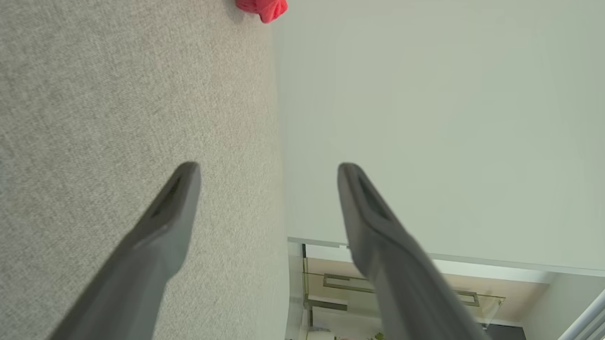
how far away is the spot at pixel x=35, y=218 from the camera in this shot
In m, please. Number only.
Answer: 0.111
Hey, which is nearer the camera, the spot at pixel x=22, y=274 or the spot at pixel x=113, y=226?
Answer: spot at pixel x=22, y=274
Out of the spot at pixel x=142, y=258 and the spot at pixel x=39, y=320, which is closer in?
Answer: spot at pixel x=142, y=258
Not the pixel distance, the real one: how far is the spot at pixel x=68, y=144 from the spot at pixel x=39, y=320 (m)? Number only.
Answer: 0.071
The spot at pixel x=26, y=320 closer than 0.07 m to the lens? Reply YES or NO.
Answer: NO
